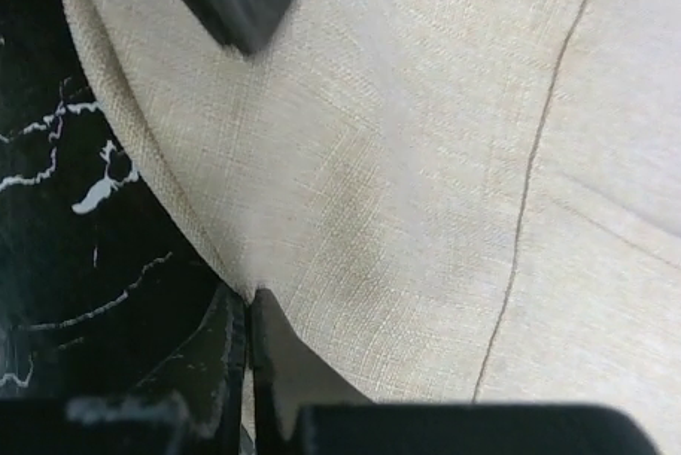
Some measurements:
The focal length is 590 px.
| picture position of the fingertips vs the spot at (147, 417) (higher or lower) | Higher |
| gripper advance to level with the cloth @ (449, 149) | 4.5 centimetres |
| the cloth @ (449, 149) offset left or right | Right by 5.9 centimetres |
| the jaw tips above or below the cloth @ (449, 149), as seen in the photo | Below |
